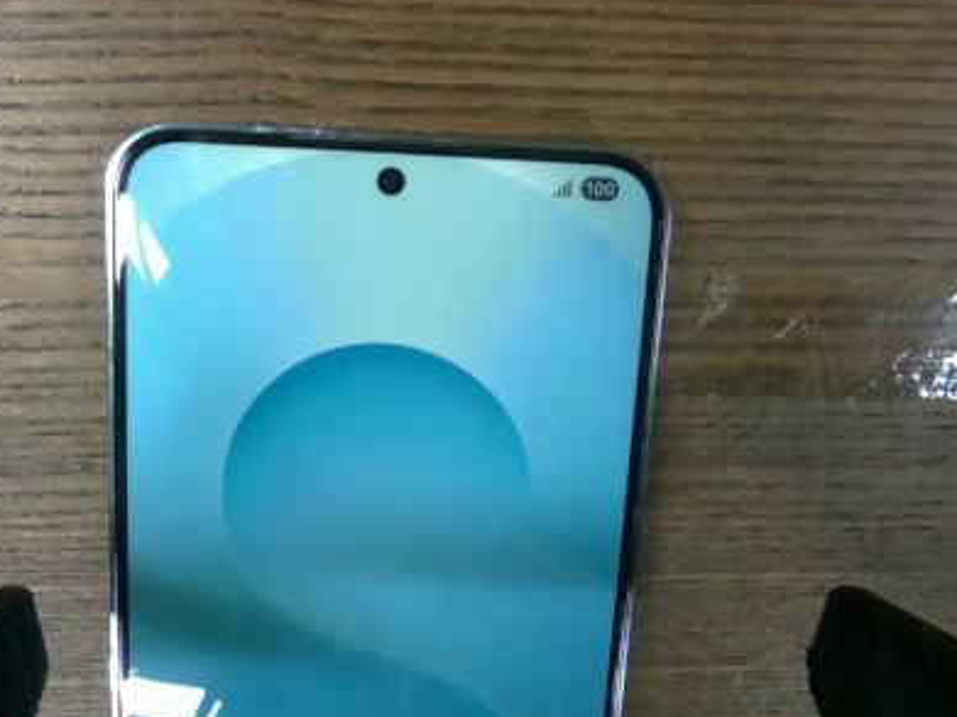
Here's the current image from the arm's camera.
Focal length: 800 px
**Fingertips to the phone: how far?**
Estimated at 2.3 cm.

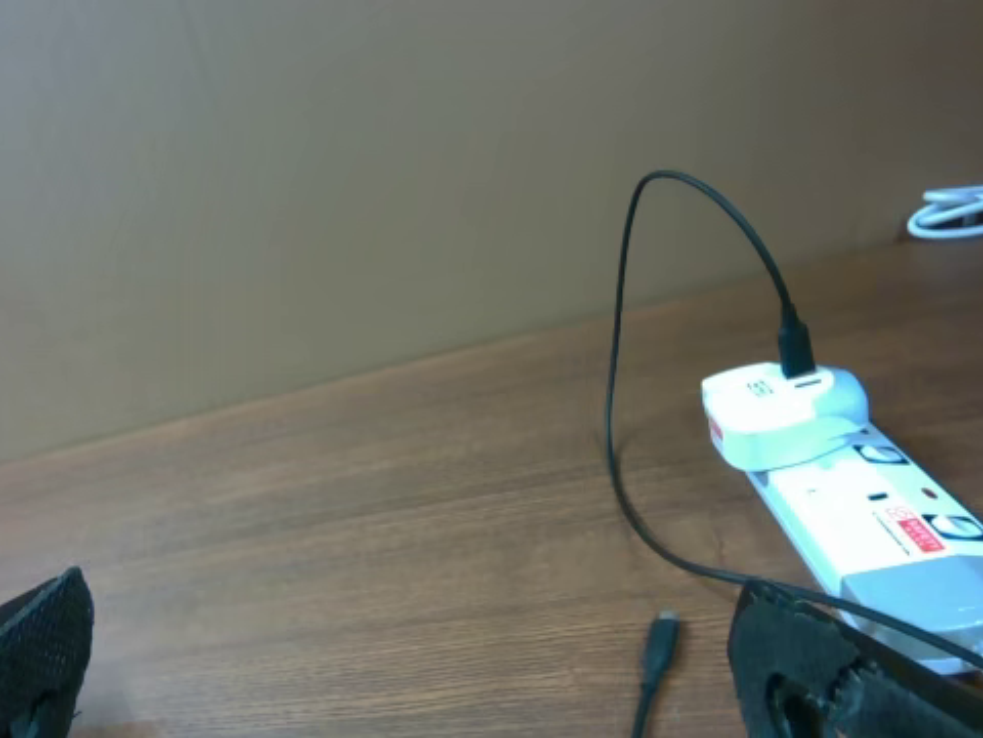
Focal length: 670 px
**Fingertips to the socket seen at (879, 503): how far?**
Estimated at 28.0 cm.

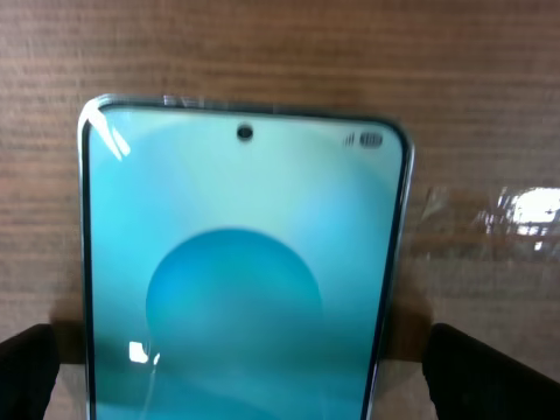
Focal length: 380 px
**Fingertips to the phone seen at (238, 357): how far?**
Estimated at 0.4 cm.

